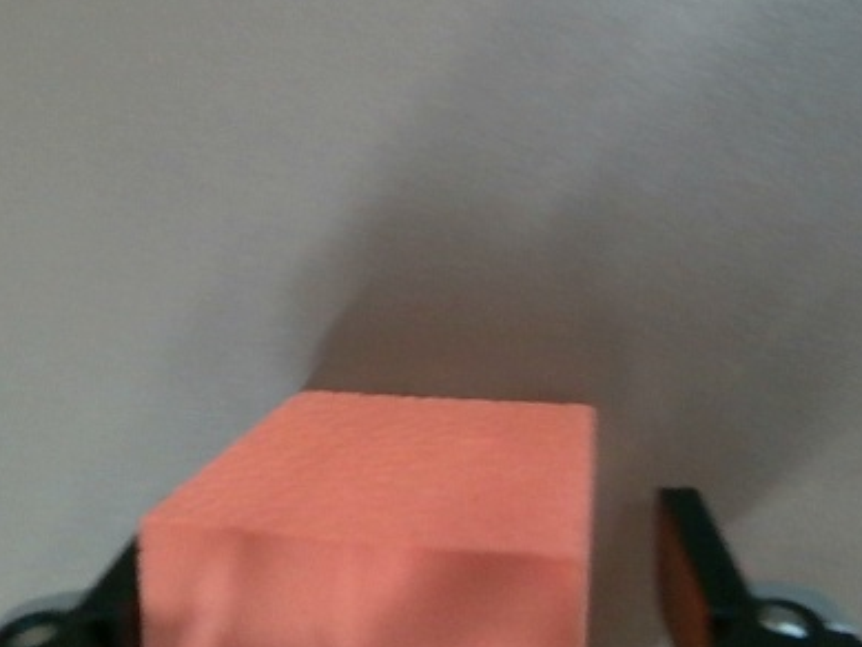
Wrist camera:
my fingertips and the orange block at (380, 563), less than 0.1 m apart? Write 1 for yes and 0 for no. 1
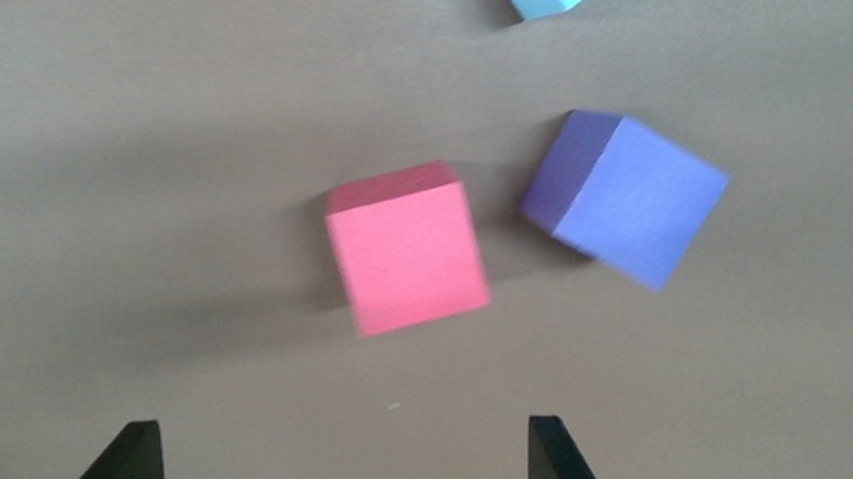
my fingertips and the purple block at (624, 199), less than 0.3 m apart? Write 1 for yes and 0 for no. 1
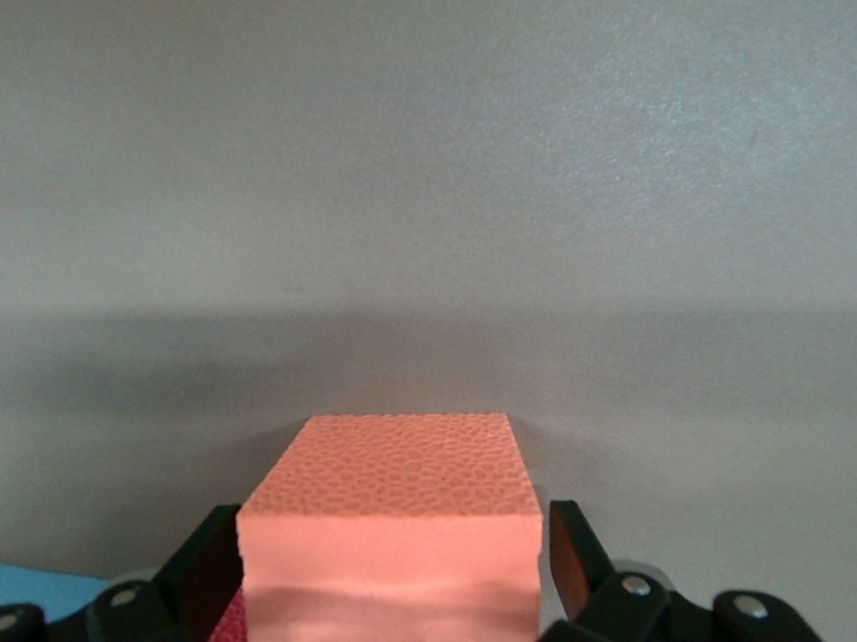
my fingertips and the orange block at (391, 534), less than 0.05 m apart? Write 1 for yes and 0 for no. 0
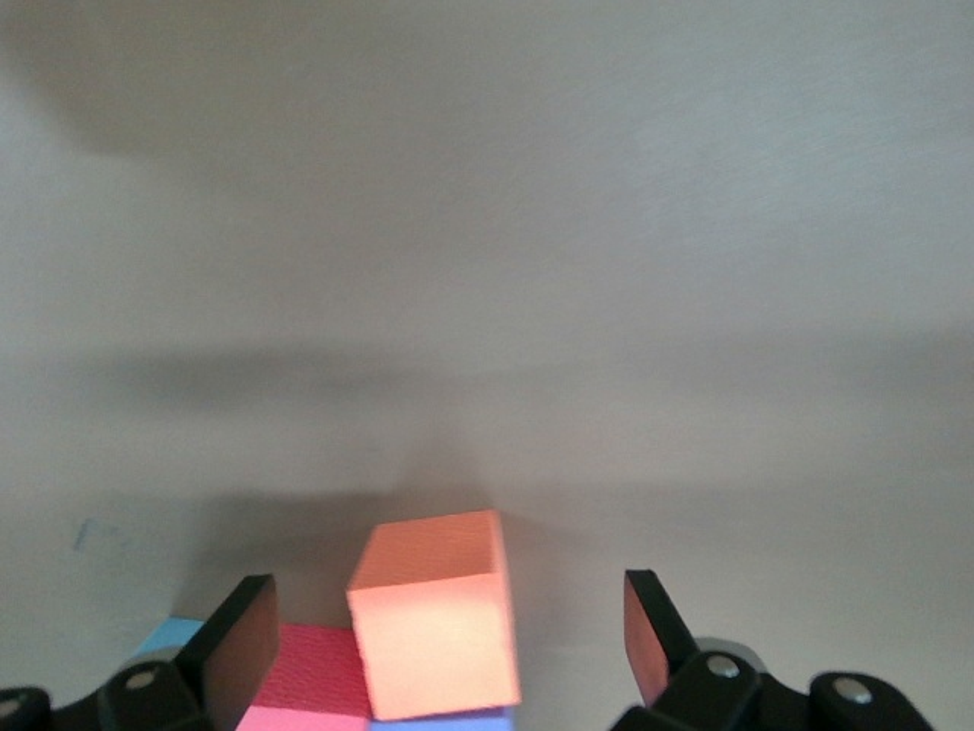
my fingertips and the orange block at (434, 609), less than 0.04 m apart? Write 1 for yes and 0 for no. 0
